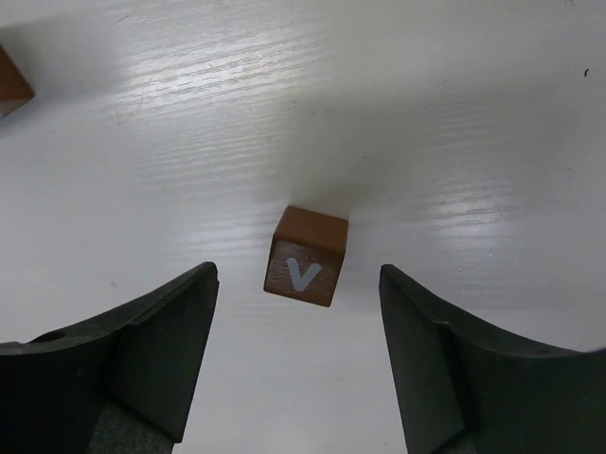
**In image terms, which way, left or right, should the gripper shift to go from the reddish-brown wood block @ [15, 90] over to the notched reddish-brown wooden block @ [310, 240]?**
right

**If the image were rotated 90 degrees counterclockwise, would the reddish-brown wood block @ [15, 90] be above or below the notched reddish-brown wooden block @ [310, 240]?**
below

